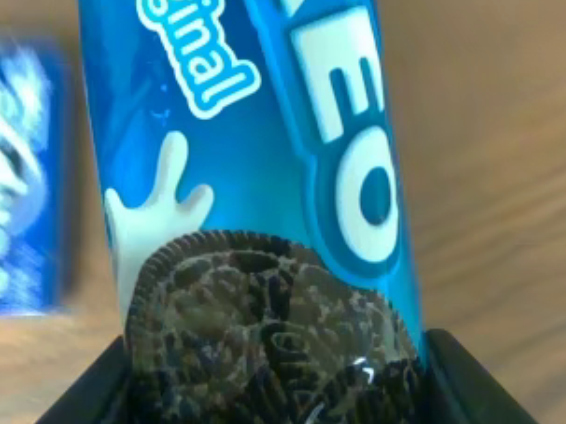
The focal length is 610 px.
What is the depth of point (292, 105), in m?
0.075
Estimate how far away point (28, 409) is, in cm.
18.3
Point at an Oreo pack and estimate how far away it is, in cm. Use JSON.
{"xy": [256, 221], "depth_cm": 7.2}
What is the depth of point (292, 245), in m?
0.072
